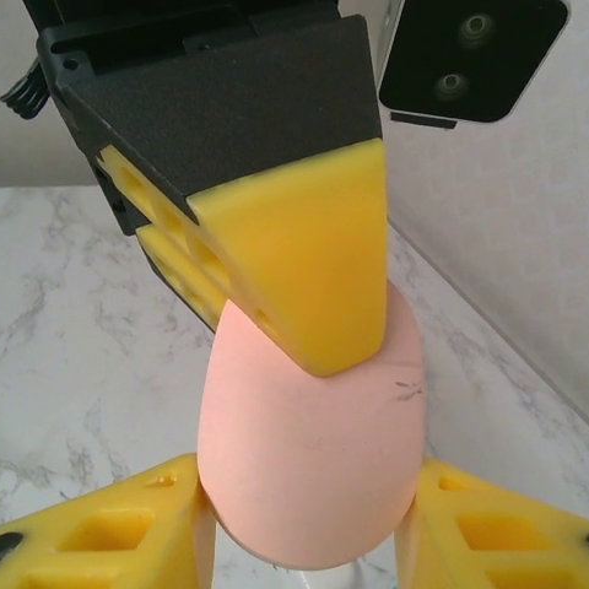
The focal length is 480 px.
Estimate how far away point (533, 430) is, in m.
0.50
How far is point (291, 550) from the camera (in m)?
0.08
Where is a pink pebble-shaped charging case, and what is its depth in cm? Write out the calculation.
Pixel: (309, 459)
Edge pixels: (199, 433), (423, 423)
Span in pixels = sqrt((423 - 199)^2 + (433 - 423)^2) = 224 px
Actual span ≈ 4.0 cm
Distance = focal length * actual span / span in pixels = 480 * 4.0 / 224 = 8.6 cm
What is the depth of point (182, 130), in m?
0.07
